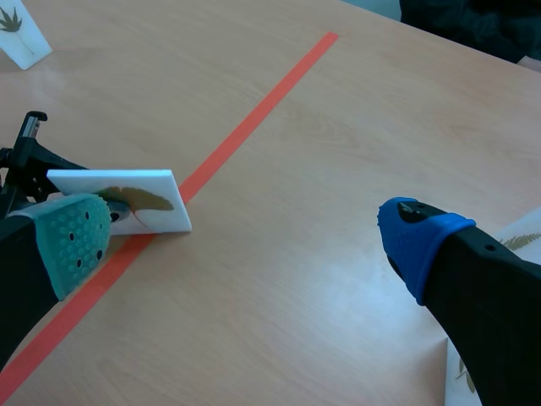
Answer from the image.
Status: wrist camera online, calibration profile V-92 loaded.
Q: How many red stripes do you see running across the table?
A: There is one red stripe.
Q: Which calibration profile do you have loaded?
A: Profile V-92
Q: Pixel <418, 331> is how far from the camera (inches)?
A: 11.7
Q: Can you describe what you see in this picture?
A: A wood-look tabletop with a red stripe across it, several white cards showing leaves, and black gripper fingers with teal and blue coverings.
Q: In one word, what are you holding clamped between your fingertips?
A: Nothing
Q: what depth is the card located at <127, 195> at
Report lengths in inches.
A: 10.5
